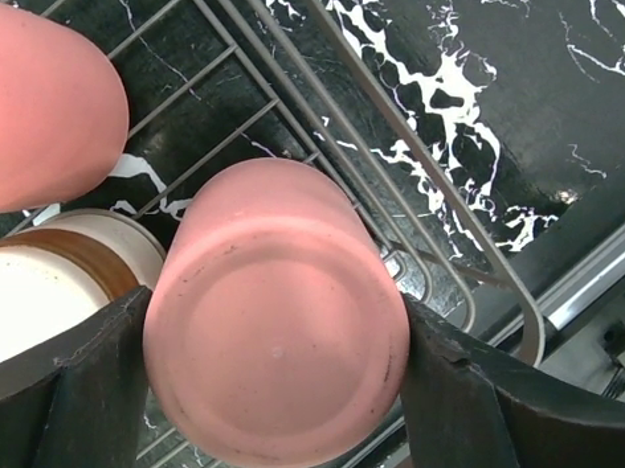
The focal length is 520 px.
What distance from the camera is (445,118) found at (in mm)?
266

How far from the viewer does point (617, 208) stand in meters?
0.290

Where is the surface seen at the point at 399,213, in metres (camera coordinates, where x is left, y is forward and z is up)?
(-0.045, 0.271, 0.011)

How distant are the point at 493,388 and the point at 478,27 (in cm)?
22.6

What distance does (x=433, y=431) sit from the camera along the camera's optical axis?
0.070 m

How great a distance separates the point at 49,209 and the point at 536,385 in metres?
0.239

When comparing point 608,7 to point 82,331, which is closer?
point 82,331

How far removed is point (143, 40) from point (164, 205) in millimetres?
80

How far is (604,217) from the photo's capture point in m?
0.290

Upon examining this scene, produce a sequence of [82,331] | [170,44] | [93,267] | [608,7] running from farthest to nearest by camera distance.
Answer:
[608,7]
[170,44]
[93,267]
[82,331]

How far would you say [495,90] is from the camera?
0.876ft

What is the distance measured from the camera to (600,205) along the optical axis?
288 millimetres

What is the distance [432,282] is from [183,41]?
0.574ft

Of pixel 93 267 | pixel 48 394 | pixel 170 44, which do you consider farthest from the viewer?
pixel 170 44

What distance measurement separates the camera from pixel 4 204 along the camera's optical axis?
15.6cm

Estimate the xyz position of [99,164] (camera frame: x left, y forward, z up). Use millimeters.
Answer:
(86, 204, 28)

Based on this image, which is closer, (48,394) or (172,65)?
(48,394)

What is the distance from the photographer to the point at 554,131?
0.274 m

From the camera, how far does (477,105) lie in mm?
267

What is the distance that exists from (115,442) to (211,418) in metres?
0.051

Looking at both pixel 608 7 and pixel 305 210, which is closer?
pixel 305 210

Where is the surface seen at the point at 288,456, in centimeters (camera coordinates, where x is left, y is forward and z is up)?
(0.6, 11.9, -5.2)

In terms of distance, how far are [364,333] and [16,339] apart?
106mm
